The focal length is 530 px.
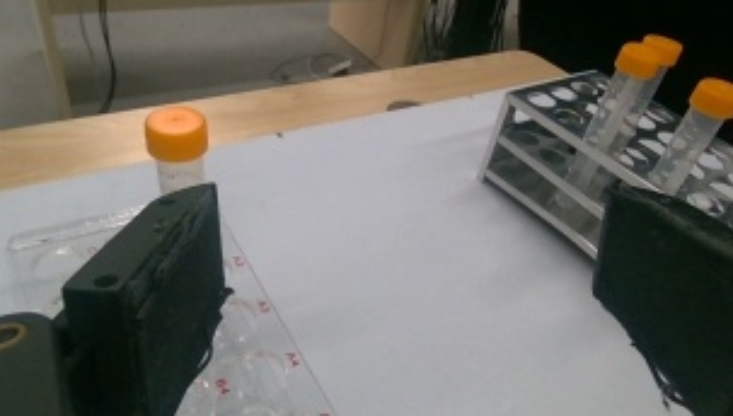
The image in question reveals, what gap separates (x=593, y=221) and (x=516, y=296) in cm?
7.5

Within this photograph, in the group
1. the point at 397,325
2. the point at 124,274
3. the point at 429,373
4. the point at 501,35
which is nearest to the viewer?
the point at 124,274

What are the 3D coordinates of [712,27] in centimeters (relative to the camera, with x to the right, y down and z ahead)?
(66.3, -34.5, 101.3)

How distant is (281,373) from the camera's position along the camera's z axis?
6.73 inches

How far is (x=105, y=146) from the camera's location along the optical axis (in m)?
0.39

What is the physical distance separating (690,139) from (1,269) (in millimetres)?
362

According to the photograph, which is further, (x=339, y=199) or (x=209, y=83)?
(x=209, y=83)

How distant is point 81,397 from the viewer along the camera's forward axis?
0.06 meters

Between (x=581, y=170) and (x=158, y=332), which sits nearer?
(x=158, y=332)

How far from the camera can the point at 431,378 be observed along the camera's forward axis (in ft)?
0.85

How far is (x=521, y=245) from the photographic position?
13.62 inches

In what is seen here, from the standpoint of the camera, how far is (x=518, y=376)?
10.55 inches

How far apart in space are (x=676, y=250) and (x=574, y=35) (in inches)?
55.29

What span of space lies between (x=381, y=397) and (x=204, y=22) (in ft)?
7.46

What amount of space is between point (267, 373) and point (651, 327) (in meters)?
0.12

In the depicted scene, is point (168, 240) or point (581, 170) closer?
point (168, 240)

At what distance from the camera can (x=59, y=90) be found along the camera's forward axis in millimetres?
1445

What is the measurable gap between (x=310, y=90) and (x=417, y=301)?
0.914 ft

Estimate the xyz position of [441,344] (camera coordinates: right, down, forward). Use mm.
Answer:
(39, 71, 275)

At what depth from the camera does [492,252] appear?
33.6 centimetres

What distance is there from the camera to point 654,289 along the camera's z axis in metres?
0.09

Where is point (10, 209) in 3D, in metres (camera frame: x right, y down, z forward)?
(-0.207, 0.001, 0.299)

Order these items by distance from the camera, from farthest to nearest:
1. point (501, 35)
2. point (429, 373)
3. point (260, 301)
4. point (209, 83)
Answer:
1. point (209, 83)
2. point (501, 35)
3. point (429, 373)
4. point (260, 301)
